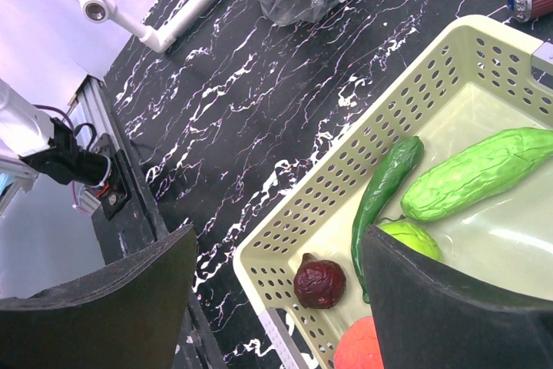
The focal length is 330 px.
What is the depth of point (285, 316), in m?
0.367
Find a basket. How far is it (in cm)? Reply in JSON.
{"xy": [465, 94], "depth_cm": 31.8}
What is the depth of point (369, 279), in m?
0.132
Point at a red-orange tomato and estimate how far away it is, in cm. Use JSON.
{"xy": [364, 353], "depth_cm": 25.5}
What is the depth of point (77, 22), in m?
0.715
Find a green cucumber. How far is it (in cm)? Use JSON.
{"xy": [481, 172], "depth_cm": 25.7}
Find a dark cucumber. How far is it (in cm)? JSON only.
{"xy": [400, 161], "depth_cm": 30.8}
